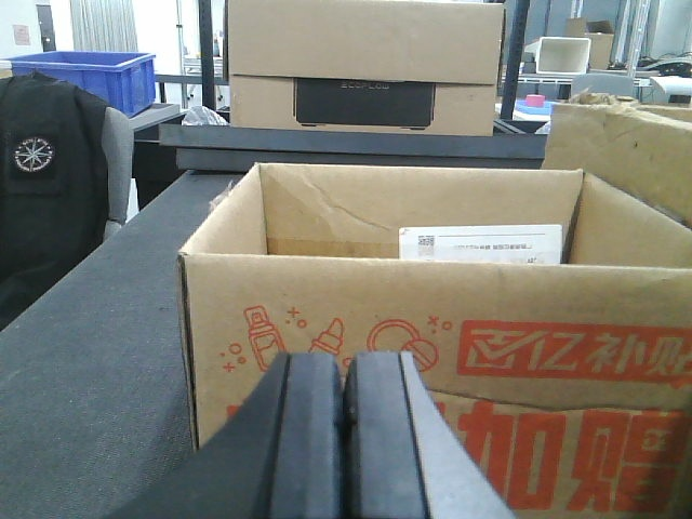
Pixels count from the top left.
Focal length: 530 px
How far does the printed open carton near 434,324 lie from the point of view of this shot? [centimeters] 20.7 centimetres.
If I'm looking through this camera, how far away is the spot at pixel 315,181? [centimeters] 34.8 centimetres.
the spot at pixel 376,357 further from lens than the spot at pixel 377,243 No.
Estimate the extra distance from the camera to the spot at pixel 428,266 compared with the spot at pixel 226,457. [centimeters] 13.8 centimetres.
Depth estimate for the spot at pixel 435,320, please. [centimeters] 20.7 centimetres.
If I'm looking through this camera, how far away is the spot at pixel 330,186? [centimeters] 35.1 centimetres.
